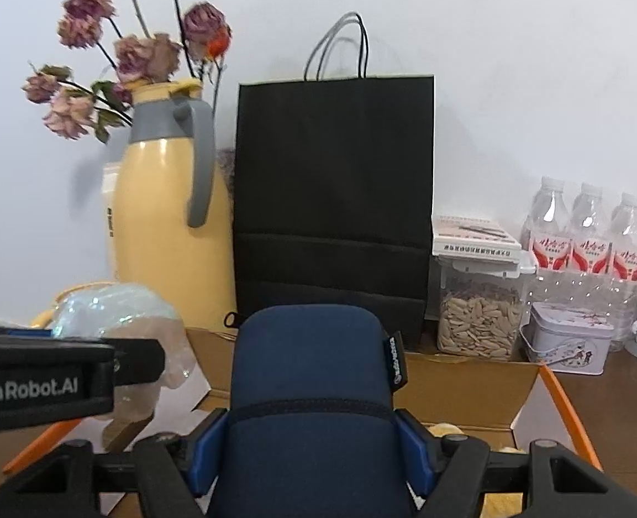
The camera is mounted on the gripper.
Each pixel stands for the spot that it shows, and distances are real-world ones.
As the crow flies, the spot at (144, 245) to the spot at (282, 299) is 7.9 in.
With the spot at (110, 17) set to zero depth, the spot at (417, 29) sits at 4.2 in.
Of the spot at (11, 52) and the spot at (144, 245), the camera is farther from the spot at (11, 52).
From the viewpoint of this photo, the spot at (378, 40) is 21.0 in away.
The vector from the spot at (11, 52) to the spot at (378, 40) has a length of 35.6 in.
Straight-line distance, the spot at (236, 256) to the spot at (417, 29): 16.4 in.
